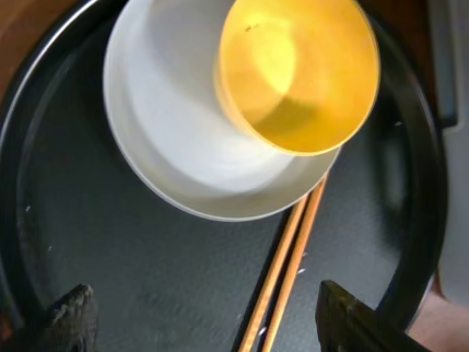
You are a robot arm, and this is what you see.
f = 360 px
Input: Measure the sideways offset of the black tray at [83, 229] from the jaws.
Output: Left 86 millimeters.
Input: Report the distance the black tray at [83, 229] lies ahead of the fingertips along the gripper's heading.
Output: 132 millimeters.
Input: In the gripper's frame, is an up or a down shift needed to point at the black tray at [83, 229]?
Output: Down.
